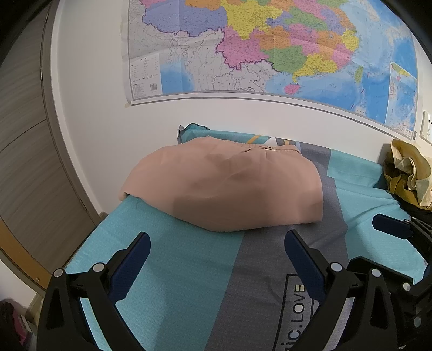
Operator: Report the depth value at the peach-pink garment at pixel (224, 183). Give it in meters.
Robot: about 0.239 meters
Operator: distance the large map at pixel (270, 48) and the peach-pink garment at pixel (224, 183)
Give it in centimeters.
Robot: about 32.5 centimeters
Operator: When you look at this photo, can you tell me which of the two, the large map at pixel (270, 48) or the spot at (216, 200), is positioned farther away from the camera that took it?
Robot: the large map at pixel (270, 48)
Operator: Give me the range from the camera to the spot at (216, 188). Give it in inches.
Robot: about 9.4 inches
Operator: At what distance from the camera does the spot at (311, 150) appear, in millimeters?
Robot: about 373 millimeters
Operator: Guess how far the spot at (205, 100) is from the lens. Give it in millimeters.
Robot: about 415 millimeters
